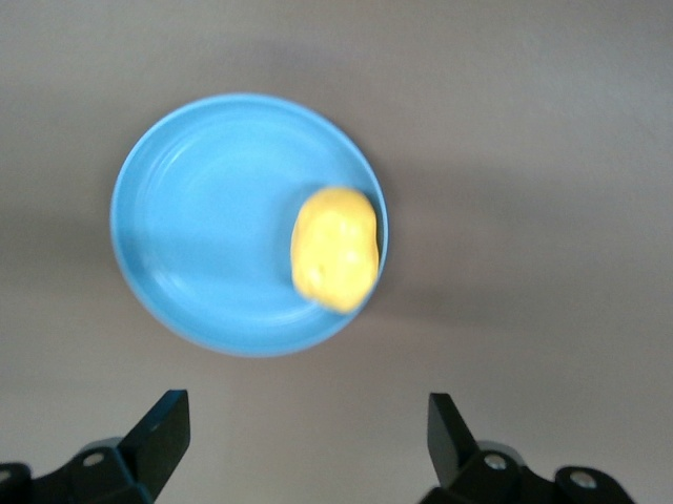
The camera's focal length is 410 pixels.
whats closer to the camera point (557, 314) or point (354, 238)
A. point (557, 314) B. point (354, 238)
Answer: B
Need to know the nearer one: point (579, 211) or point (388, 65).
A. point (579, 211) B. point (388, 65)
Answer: B
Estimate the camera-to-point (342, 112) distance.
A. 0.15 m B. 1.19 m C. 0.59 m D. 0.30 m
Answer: D
